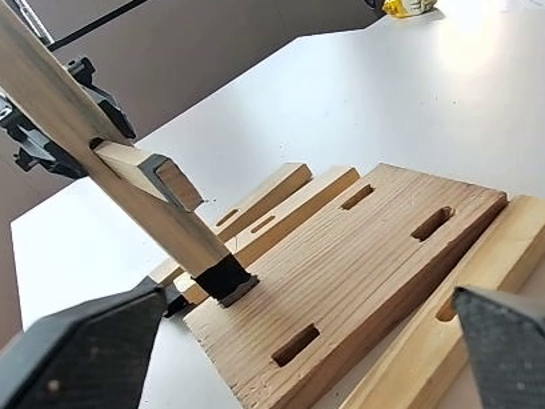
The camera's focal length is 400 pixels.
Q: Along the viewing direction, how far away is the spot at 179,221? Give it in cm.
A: Approximately 29.7 centimetres
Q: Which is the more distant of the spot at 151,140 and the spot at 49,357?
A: The spot at 151,140
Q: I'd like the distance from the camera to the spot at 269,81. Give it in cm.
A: Approximately 83.4 centimetres
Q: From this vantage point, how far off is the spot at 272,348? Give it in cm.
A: Approximately 25.4 centimetres
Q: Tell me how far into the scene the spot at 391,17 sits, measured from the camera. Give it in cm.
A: Approximately 82.6 centimetres
